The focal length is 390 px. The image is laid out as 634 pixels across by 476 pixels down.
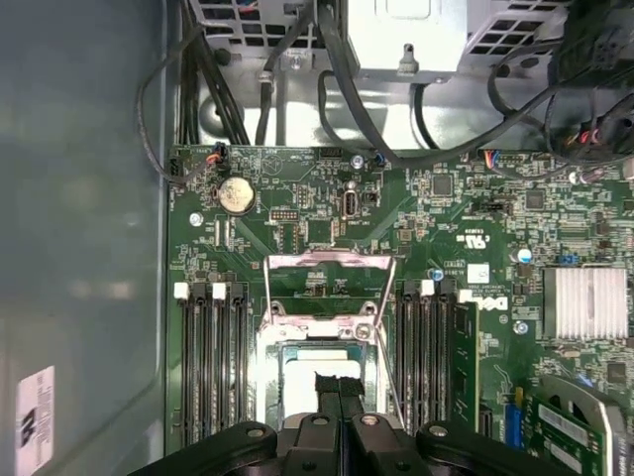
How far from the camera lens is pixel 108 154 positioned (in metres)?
0.158

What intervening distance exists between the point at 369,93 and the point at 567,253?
0.158 metres

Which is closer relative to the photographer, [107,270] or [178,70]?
[107,270]

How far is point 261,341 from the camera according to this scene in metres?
0.228

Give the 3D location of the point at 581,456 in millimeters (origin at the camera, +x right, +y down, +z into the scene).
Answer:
(122, 98, 178)

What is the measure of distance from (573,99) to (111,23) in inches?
10.60

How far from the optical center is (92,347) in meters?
0.150

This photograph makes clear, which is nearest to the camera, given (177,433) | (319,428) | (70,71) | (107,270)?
(319,428)

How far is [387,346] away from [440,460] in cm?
14.0

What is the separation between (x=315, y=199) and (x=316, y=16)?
0.318 feet

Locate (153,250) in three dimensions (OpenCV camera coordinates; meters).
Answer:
(-0.088, 0.004, 0.213)

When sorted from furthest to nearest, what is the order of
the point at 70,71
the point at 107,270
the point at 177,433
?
the point at 177,433
the point at 107,270
the point at 70,71

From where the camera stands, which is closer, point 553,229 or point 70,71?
point 70,71

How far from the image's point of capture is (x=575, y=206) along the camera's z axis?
0.241 metres

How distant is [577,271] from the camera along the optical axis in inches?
9.13

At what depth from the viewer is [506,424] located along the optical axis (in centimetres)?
23.4

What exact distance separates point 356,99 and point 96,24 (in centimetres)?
10.4

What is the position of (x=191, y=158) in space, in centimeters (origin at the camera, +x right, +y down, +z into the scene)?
(-7.3, -5.1, 23.2)

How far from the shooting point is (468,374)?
8.29 inches

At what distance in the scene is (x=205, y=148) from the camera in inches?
9.15

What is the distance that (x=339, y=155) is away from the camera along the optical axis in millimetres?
232

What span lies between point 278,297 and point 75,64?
5.86 inches

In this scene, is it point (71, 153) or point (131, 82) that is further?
point (131, 82)
